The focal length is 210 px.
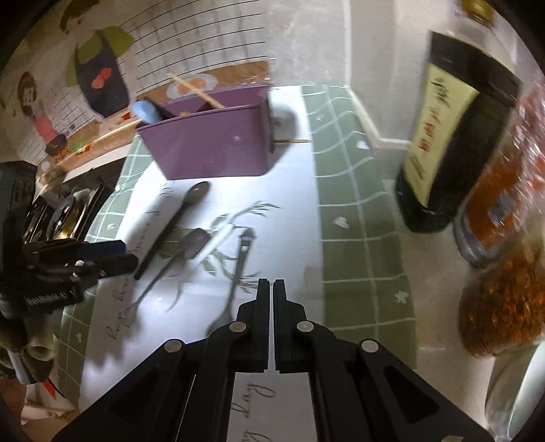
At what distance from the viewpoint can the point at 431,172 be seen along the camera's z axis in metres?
0.147

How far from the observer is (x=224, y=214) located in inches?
9.97

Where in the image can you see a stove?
(68,218)

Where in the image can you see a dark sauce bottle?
(453, 136)

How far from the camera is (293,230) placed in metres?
0.228

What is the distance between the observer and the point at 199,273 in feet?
0.702

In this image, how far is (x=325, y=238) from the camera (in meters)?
0.217

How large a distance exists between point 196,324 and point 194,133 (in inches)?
8.56

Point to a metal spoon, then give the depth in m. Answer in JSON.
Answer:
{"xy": [238, 272], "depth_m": 0.209}

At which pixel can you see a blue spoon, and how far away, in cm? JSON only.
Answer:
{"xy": [146, 111], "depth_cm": 23.3}

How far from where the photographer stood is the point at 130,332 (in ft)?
0.593

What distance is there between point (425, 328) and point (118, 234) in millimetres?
416

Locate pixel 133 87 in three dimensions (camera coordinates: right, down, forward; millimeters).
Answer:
(-313, -324, 310)

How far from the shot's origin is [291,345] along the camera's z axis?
2.76 inches

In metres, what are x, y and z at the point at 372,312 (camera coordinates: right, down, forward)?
(0.090, 0.073, 0.162)

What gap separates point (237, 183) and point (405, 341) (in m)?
0.270

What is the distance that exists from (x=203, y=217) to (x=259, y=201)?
0.238 ft

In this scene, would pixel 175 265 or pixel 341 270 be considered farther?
pixel 175 265

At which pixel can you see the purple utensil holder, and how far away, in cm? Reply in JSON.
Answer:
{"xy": [211, 150], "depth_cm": 24.8}

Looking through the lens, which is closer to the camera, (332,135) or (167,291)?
(167,291)

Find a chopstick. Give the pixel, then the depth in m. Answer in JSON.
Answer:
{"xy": [198, 92], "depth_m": 0.239}

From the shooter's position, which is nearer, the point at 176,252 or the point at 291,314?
the point at 291,314

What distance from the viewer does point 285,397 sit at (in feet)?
0.452
